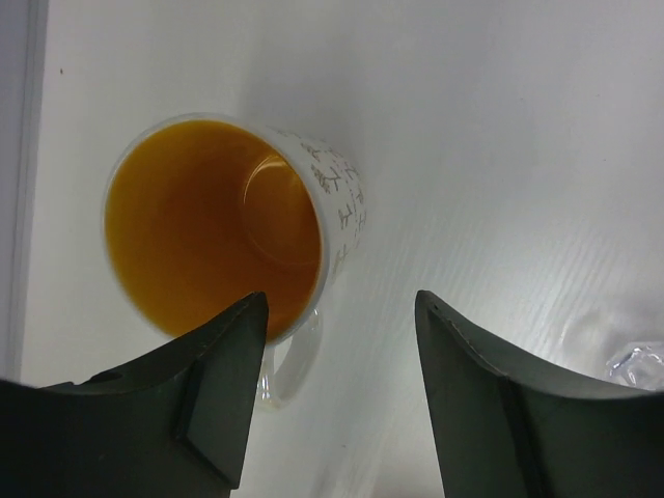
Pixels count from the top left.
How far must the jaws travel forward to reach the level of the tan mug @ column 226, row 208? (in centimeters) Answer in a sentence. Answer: Ignoring sideways offset, the tan mug @ column 226, row 208 is ahead of the fingertips along the gripper's pointing direction by 8.7 centimeters.
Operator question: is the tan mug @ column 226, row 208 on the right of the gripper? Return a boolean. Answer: false
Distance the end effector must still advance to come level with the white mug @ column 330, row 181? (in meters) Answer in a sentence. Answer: Depth-wise, along the approach, the white mug @ column 330, row 181 lies in front of the fingers by 0.044 meters.
